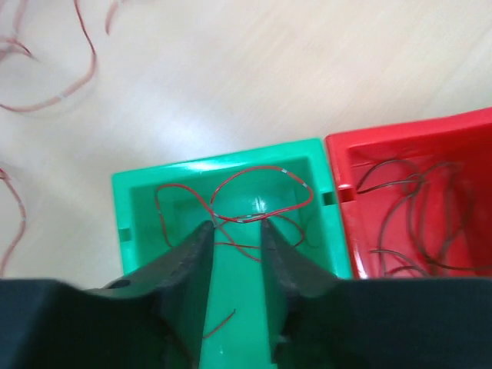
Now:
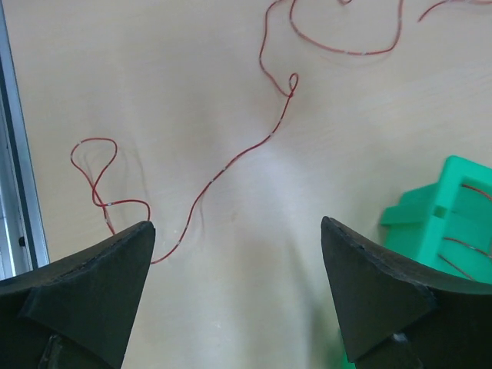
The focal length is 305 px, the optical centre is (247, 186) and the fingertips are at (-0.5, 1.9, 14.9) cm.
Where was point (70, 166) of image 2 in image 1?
out of view
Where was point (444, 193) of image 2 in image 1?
[121, 213]
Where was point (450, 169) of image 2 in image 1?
[117, 187]
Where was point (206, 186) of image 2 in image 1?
out of view
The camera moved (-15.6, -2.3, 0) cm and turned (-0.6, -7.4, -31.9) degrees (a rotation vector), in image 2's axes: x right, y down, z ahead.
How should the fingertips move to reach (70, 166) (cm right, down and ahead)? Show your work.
Match in image 1: out of view, so can't triangulate
Depth ≈ 27.0 cm
Right of the camera ≈ -15.9 cm
Down from the camera ≈ -1.8 cm
From the fingertips = (right, down, depth) - fingertips = (-15.9, -1.8, 27.0) - (-0.5, 1.9, 14.9) = (-15.4, -3.7, 12.1) cm
Would the fingertips close on that exact spot? no
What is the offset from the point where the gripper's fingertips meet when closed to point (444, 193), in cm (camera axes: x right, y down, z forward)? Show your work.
Match in image 1: (121, 213)
Lens distortion: small
Without the rotation = (121, 213) rotated by (0.6, 7.4, 31.9) degrees = (169, 152)
Parallax in x = 169 - 444 = -275 px
Pixels from centre = 169 - 247 = -78 px
Depth = (focal length · move right - pixels from centre · move ahead) / parallax = (305 · (-15.6) - (-78) · 0) / (-275) = (-4758 - 0) / (-275) = -4758 / (-275) = 17.3 cm
Right of the camera = (x - centre x) · depth / focal length = (444 - 247) · 17.3 / 305 = 11.2 cm
Down from the camera = (y - centre y) · depth / focal length = (193 - 186) · 17.3 / 305 = 0.4 cm
From the fingertips = (right, down, depth) - fingertips = (11.2, 0.4, 17.3) - (-0.5, 1.9, 14.9) = (11.7, -1.5, 2.4) cm
Would the fingertips close on that exact spot? no
